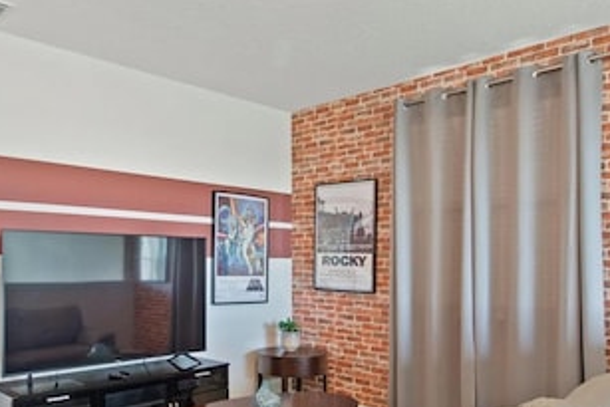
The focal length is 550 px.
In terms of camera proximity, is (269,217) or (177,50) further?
(269,217)

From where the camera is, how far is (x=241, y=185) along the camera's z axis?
16.4ft

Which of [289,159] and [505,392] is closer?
[505,392]

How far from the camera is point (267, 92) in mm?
4847

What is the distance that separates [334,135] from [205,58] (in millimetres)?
1606

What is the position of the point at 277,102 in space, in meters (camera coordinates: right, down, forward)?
(-0.29, -0.91, 5.16)

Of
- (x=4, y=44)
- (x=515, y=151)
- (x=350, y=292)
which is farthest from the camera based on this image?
(x=350, y=292)

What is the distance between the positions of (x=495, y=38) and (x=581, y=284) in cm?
166

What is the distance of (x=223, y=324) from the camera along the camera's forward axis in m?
4.66

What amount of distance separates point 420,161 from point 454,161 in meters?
0.27

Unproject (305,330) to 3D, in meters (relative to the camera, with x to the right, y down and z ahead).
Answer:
(-0.03, 1.23, 5.21)

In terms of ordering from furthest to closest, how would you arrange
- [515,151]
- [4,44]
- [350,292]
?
[350,292] > [515,151] > [4,44]

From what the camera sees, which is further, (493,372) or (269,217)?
(269,217)

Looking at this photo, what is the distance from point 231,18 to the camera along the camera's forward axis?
11.1 feet

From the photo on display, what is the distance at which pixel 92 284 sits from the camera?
134 inches

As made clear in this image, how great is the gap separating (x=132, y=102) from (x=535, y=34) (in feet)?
9.15

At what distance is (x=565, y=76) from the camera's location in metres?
3.85

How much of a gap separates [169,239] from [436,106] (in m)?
2.24

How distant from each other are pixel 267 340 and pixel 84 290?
209 cm

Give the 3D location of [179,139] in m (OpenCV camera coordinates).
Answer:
(-1.05, -0.51, 4.48)

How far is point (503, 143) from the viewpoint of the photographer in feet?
13.5

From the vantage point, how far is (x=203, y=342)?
4.09 meters

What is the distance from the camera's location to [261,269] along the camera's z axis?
198 inches
